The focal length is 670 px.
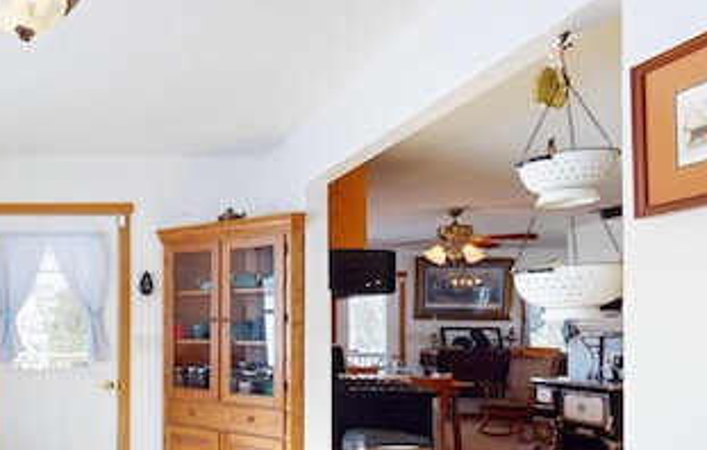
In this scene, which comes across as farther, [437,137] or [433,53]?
[437,137]

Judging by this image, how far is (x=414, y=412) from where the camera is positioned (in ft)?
13.7

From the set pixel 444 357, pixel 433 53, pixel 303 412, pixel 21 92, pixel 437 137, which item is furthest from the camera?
pixel 444 357

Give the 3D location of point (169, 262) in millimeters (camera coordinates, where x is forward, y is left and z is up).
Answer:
(4248, 1221, -248)

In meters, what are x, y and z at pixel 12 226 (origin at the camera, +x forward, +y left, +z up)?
(4.21, 2.31, 0.00)

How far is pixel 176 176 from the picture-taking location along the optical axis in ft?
14.7

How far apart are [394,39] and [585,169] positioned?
120cm

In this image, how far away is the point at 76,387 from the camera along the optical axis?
416 centimetres

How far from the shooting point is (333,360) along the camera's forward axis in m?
4.11

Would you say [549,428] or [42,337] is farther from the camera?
[549,428]

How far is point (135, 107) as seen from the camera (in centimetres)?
344

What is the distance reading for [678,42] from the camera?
1.51m

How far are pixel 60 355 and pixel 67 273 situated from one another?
56 cm

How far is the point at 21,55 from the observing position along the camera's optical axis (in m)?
2.69

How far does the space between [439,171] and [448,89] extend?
2896 millimetres

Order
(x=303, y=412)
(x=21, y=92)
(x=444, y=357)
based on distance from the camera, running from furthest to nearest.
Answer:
(x=444, y=357), (x=303, y=412), (x=21, y=92)

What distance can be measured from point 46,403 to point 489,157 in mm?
3495

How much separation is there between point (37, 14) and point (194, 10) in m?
0.66

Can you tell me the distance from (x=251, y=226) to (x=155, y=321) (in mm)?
1047

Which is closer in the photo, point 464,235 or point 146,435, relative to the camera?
point 146,435

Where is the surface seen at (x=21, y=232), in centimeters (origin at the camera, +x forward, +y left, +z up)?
(423, 225, -5)

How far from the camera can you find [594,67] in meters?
3.30

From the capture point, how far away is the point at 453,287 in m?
9.91
